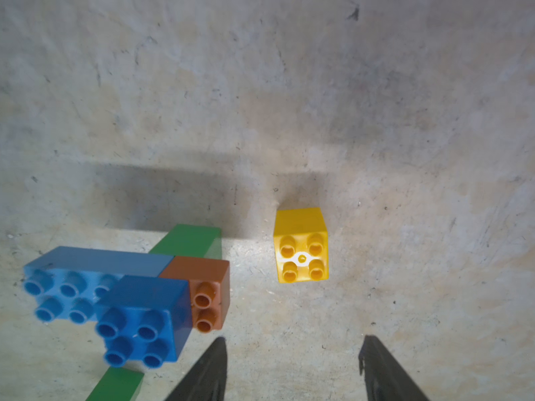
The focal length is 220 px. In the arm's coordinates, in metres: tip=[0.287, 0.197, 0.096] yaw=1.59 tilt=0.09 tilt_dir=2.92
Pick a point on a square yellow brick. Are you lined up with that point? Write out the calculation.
Square yellow brick: at (300, 237)
Going straight down, the gripper lands at: (298, 273)
Offset right in the picture ≈ 0.001 m
Offset up in the picture ≈ 0.022 m
Picture right, in the arm's axes = (cos(yaw), sin(yaw)) = (cos(1.59), sin(1.59)) = (-0.019, 1.000)
Picture up, in the arm's axes = (-sin(yaw), cos(yaw)) = (-1.000, -0.019)
Move = offset right * picture right + offset up * picture up = 0.001 * (-0.019, 1.000) + 0.022 * (-1.000, -0.019) = (-0.022, 0.001) m
New position = tip + move = (0.287, 0.197) + (-0.022, 0.001) = (0.265, 0.198) m
Length of the move = sqrt((-0.022)^2 + 0.001^2) = 0.022 m
Lined up (within 0.02 m)? 0.022 >= 0.02, so no
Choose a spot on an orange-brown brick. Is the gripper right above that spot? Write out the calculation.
Orange-brown brick: at (207, 273)
Going straight down, the gripper lands at: (298, 273)
Offset right in the picture ≈ -0.050 m
Offset up in the picture ≈ 0.008 m
Picture right, in the arm's axes = (cos(yaw), sin(yaw)) = (cos(1.59), sin(1.59)) = (-0.019, 1.000)
Picture up, in the arm's axes = (-sin(yaw), cos(yaw)) = (-1.000, -0.019)
Move = offset right * picture right + offset up * picture up = -0.050 * (-0.019, 1.000) + 0.008 * (-1.000, -0.019) = (-0.007, -0.050) m
New position = tip + move = (0.287, 0.197) + (-0.007, -0.050) = (0.280, 0.147) m
Length of the move = sqrt((-0.007)^2 + (-0.050)^2) = 0.050 m
Lined up (within 0.02 m)? 0.050 >= 0.02, so no
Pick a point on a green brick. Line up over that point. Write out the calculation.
Green brick: at (196, 241)
Going straight down, the gripper lands at: (298, 273)
Offset right in the picture ≈ -0.068 m
Offset up in the picture ≈ 0.010 m
Picture right, in the arm's axes = (cos(yaw), sin(yaw)) = (cos(1.59), sin(1.59)) = (-0.019, 1.000)
Picture up, in the arm's axes = (-sin(yaw), cos(yaw)) = (-1.000, -0.019)
Move = offset right * picture right + offset up * picture up = -0.068 * (-0.019, 1.000) + 0.010 * (-1.000, -0.019) = (-0.009, -0.068) m
New position = tip + move = (0.287, 0.197) + (-0.009, -0.068) = (0.278, 0.129) m
Length of the move = sqrt((-0.009)^2 + (-0.068)^2) = 0.069 m
Lined up already (within 0.02 m)? 0.069 >= 0.02, so no
